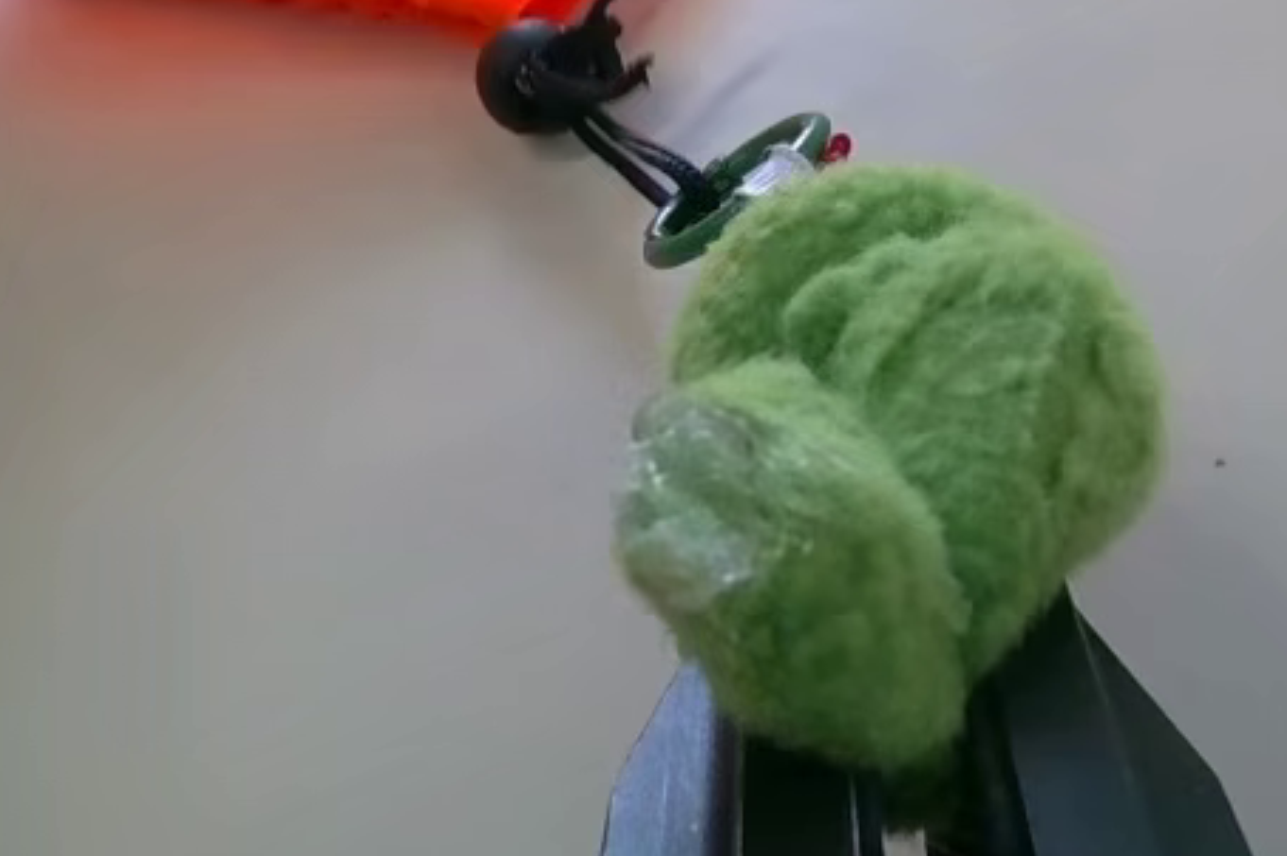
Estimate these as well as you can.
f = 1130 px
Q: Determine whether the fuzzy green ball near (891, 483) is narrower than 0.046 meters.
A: yes
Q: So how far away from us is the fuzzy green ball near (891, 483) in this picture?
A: 66 millimeters
